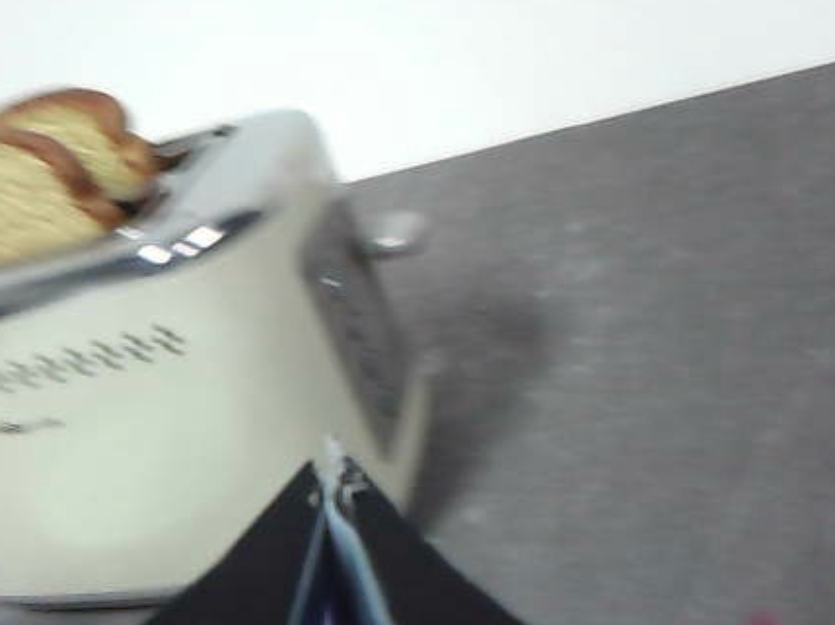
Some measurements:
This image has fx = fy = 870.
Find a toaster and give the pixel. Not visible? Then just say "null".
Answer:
123,435
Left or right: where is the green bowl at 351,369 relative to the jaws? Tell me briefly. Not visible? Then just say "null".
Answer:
null
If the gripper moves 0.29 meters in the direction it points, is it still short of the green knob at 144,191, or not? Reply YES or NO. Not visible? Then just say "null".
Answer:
null
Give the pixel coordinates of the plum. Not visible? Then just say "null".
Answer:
null
